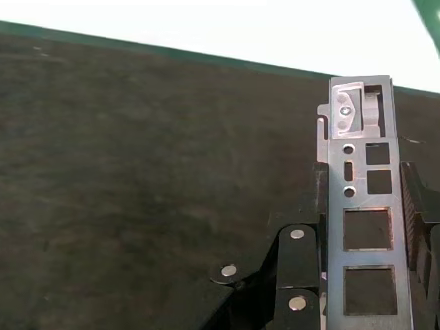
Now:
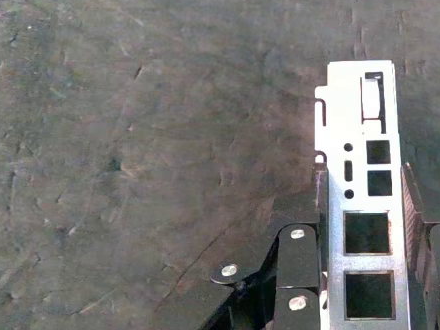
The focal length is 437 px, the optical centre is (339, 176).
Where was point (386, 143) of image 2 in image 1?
moved
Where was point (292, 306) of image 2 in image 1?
on the gripper
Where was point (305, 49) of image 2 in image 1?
[201, 191]
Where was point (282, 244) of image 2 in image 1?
on the gripper
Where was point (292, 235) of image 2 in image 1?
on the gripper
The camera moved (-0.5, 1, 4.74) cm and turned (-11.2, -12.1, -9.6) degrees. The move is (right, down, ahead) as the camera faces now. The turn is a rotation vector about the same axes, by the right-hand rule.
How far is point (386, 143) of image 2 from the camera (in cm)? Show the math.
Same point in image 1: it moved, so can't triangulate
Estimated depth ≈ 16.1 cm
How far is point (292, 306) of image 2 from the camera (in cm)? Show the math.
Same point in image 1: it moves with the camera, so can't triangulate
Estimated depth ≈ 9.1 cm
